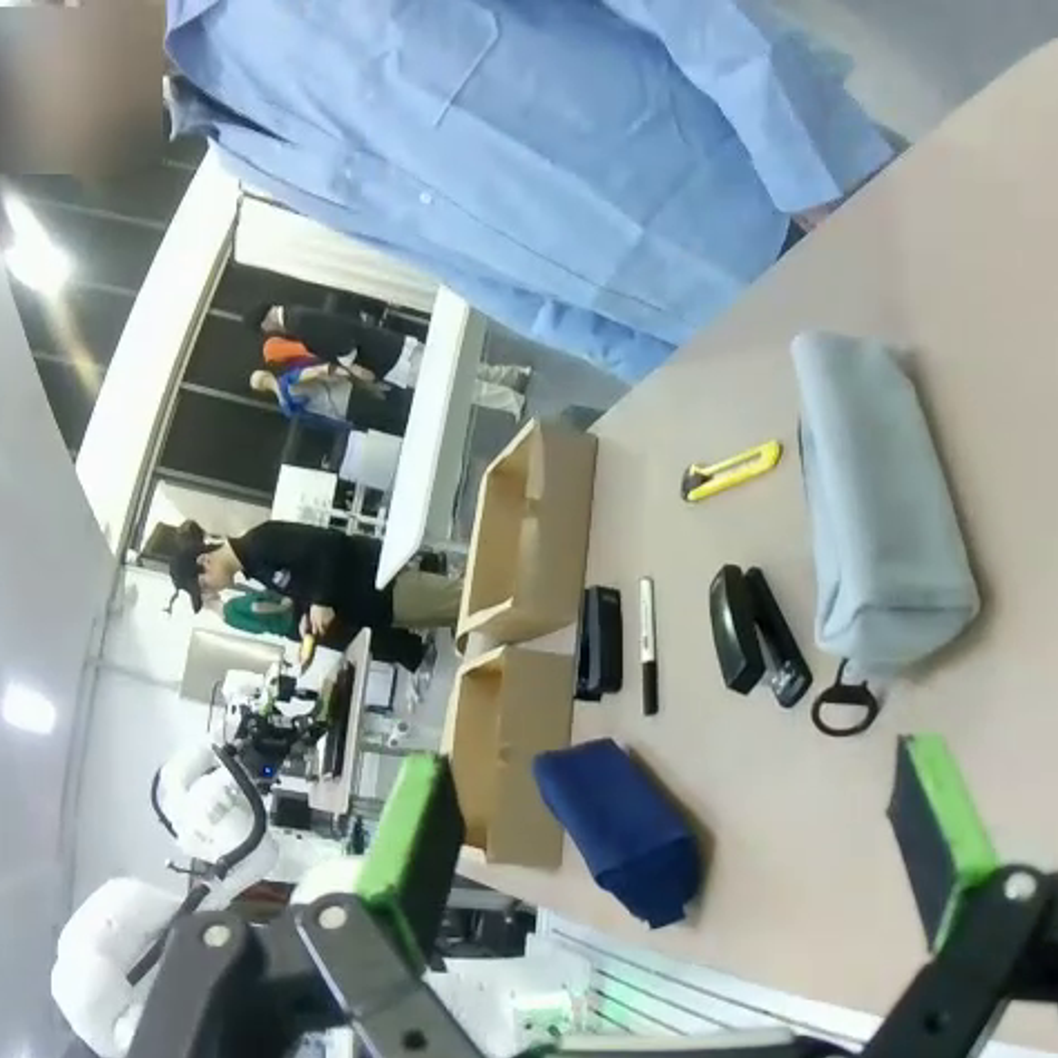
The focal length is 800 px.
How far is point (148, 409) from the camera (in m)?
4.889
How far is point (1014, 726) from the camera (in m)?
0.379
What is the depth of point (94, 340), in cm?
447.6
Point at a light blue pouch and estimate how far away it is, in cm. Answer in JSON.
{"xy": [880, 503], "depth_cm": 41.5}
